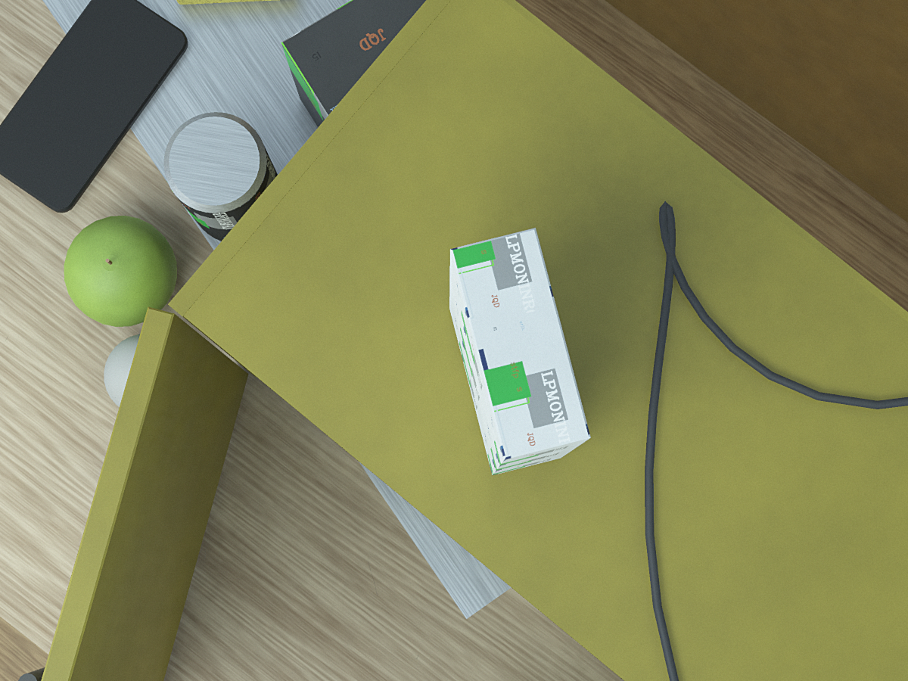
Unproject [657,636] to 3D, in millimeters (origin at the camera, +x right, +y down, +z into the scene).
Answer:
(102, 148, 830)

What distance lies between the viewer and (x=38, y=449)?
45.81 inches

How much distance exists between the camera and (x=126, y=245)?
1112mm

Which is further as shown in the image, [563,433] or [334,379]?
[334,379]

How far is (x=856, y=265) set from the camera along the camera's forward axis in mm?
2033

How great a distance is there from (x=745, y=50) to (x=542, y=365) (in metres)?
1.32

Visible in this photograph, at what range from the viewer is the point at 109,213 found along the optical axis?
3.883 ft

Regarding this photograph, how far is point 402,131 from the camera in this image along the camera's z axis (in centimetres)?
85.9

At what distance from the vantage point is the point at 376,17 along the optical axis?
1057 mm

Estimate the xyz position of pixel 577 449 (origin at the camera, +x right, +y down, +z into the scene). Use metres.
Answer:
(0.062, 0.055, 0.840)

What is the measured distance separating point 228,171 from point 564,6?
1091mm

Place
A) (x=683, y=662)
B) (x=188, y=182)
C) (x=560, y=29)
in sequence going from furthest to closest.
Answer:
(x=560, y=29) → (x=188, y=182) → (x=683, y=662)

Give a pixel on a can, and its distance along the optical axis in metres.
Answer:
(217, 169), 1.062 metres

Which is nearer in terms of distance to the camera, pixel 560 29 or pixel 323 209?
pixel 323 209

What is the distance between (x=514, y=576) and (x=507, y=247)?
0.22 metres

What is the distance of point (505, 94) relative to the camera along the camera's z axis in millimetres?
862

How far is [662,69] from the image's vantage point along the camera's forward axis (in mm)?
2061

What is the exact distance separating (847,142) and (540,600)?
123.9 centimetres
